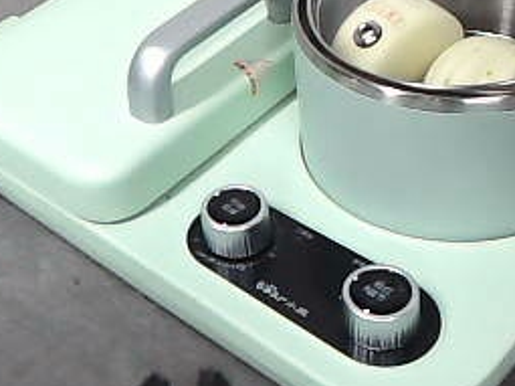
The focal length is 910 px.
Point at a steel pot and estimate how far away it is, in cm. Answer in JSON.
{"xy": [435, 162], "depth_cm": 40.0}
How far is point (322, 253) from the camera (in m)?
0.433
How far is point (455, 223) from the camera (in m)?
0.422
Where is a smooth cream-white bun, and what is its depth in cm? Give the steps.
Position in the image: (394, 35)
Endpoints: (357, 7), (430, 61)
Size in the image = √((430 − 357)² + (61 − 7)²) = 91 px
Actual size ≈ 4.5 cm
Depth = focal length × actual size / size in the image = 910 × 4.5 / 91 = 45.0 cm
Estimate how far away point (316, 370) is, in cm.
39.0
